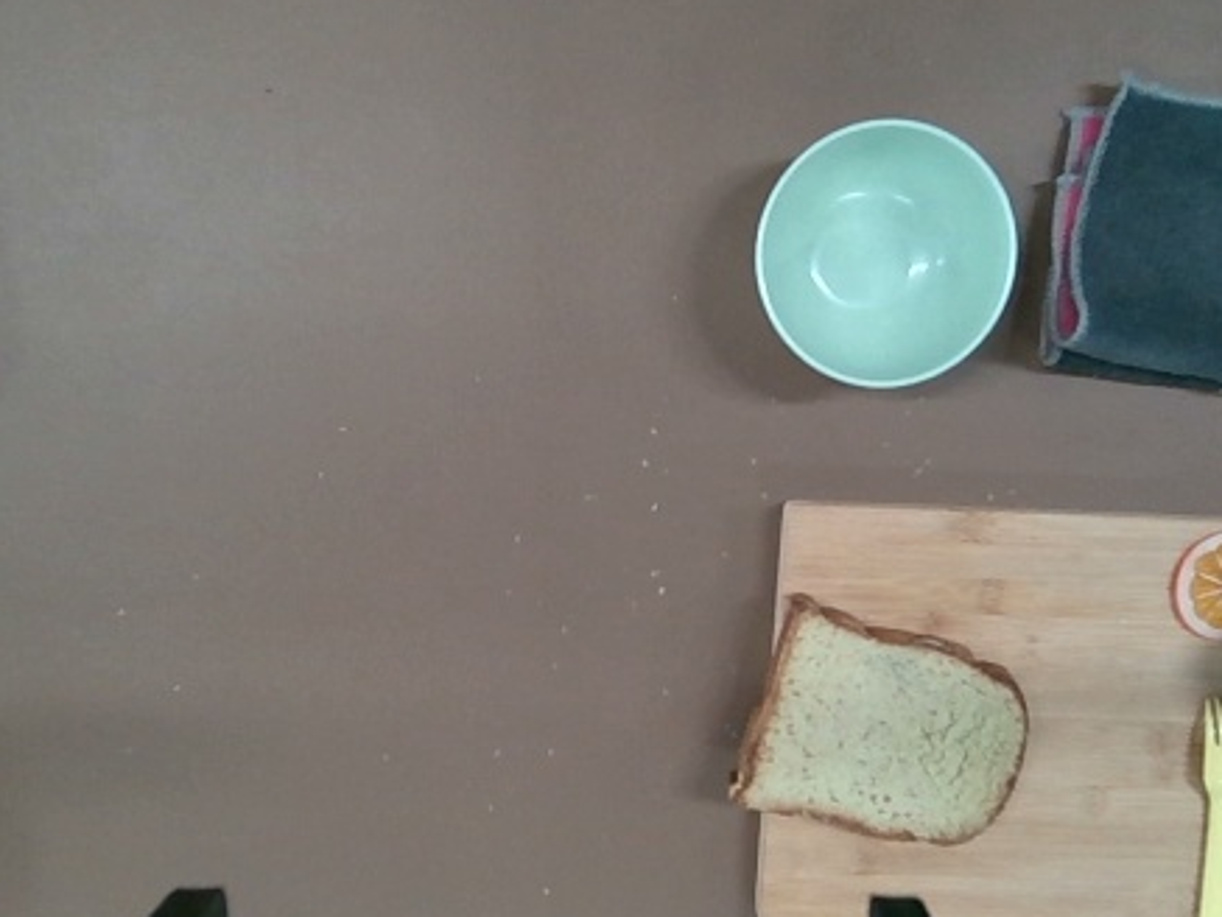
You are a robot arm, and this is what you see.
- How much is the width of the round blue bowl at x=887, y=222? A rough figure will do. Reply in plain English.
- Probably around 0.12 m.
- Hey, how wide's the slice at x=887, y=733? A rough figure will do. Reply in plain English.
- Around 0.14 m, I'd say.
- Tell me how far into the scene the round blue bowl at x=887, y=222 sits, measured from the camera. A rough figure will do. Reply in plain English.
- That's 0.53 m.
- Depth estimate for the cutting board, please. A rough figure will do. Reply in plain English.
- It's roughly 0.57 m from the lens.
